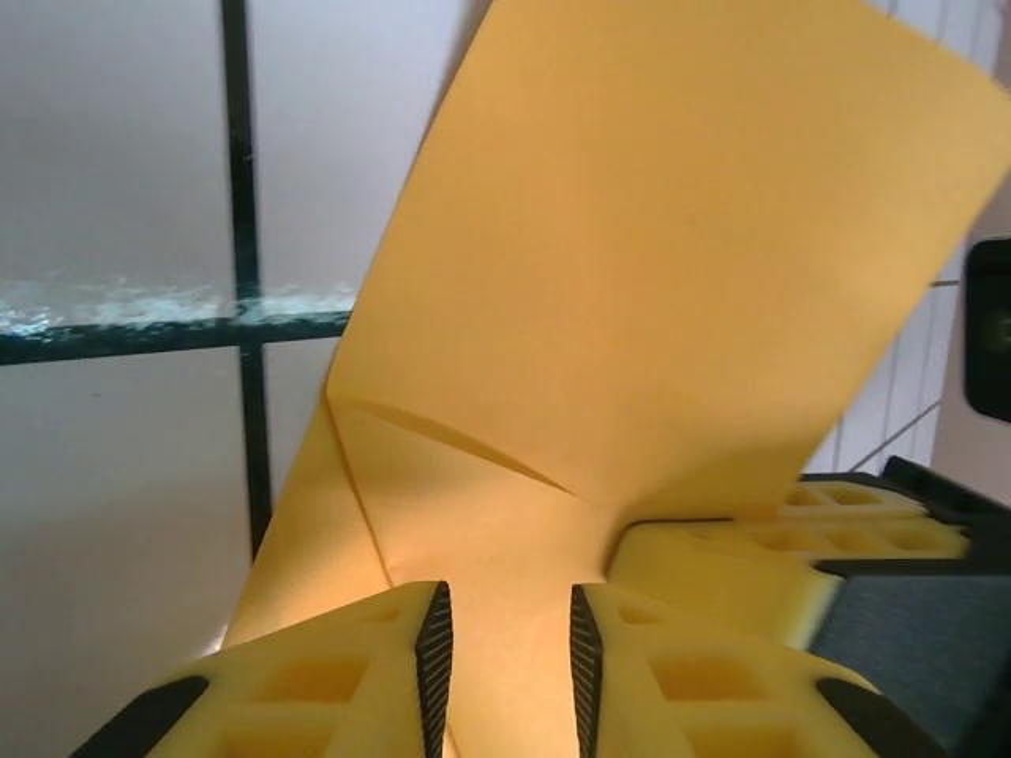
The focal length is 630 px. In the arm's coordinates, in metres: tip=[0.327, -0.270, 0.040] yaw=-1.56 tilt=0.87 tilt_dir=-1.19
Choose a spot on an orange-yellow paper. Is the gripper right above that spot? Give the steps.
Orange-yellow paper: at (680, 212)
Where the gripper would land: (399, 556)
Error right in the picture ≈ 0.044 m
Error up in the picture ≈ 0.061 m
Picture right, in the arm's axes = (cos(yaw), sin(yaw)) = (cos(-1.56), sin(-1.56)) = (0.011, -1.000)
Picture up, in the arm's axes = (-sin(yaw), cos(yaw)) = (1.000, 0.011)
Move = error right × picture right + error up × picture up = 0.044 × (0.011, -1.000) + 0.061 × (1.000, 0.011) = (0.061, -0.043) m
New position = tip + move = (0.327, -0.270) + (0.061, -0.043) = (0.388, -0.313) m
Length of the move = √(0.061² + (-0.043)²) = 0.075 m
Lined up (within 0.02 m)? 0.075 ≥ 0.02, so no
